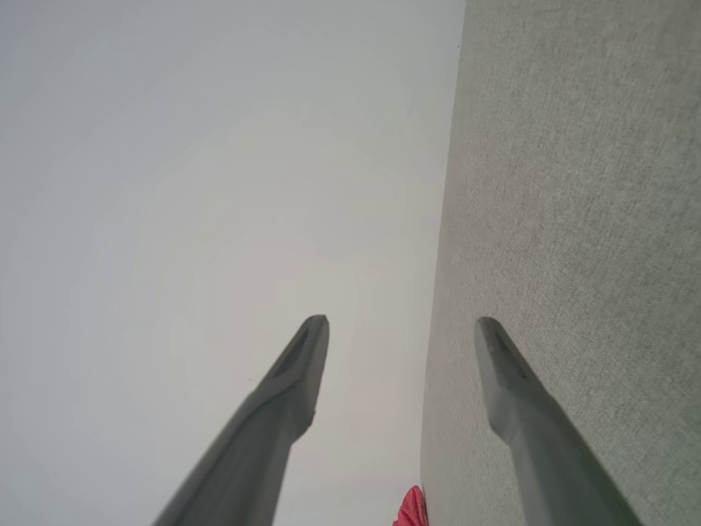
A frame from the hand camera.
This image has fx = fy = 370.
Prompt: Distance from the surface at column 169, row 465 to the surface at column 121, row 26? A rough figure will do. Answer in a sentence.
Response: The actual distance between the surface at column 121, row 26 and the surface at column 169, row 465 is close to 88 cm.

Prompt: Distance from the surface at column 511, row 125 to the surface at column 391, row 16? A rough figure will do. Answer in a sentence.
Response: The actual distance between the surface at column 391, row 16 and the surface at column 511, row 125 is close to 38 cm.

Prompt: Distance from the surface at column 535, row 401 to the surface at column 656, row 172? A rough figure will do. Answer in a sentence.
Response: The actual distance between the surface at column 656, row 172 and the surface at column 535, row 401 is close to 9 cm.

Prompt: Checking: how far is the surface at column 511, row 125 from my camera right now? A rough figure will do. Answer in a sentence.
Response: The camera is separated from the surface at column 511, row 125 by 20 cm.

Prompt: Tell me how far into the scene the surface at column 169, row 465 sits, measured from the camera. A rough figure will do. Answer in a sentence.
Response: The camera depth at the surface at column 169, row 465 is 91 cm.

Prompt: which is nearer, the surface at column 535, row 401 or the surface at column 391, row 16
Answer in a sentence.
Response: Between the surface at column 535, row 401 and the surface at column 391, row 16, the one more in the foreground is the surface at column 535, row 401.

Prompt: Which sits closer to the camera, the surface at column 656, row 172 or the surface at column 81, row 295, in this frame? Answer in a sentence.
Response: Measured from the camera, the closer of the surface at column 656, row 172 and the surface at column 81, row 295 is the surface at column 656, row 172.

